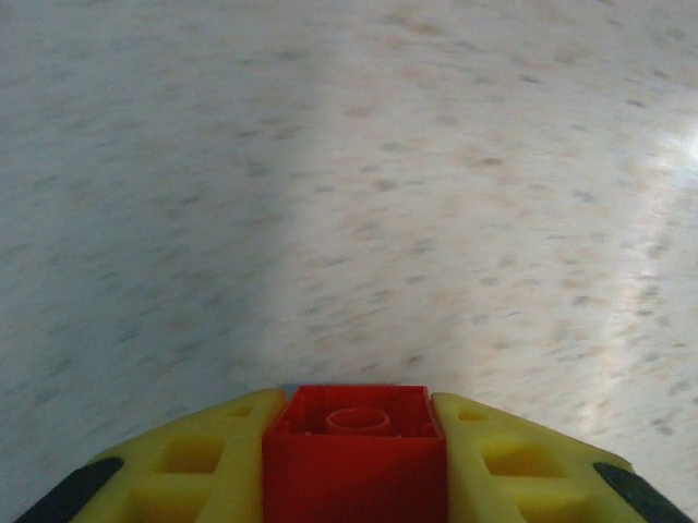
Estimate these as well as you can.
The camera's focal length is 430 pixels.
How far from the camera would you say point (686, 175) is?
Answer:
About 9.9 cm
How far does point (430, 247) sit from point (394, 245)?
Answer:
About 0.9 cm
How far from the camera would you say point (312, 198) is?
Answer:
About 11.2 cm
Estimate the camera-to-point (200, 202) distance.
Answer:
About 11.7 cm
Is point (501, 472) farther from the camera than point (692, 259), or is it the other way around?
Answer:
Point (692, 259)
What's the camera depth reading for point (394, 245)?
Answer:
About 11.0 cm
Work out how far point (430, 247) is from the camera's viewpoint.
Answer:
About 10.8 cm
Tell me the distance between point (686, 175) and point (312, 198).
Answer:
About 9.0 cm
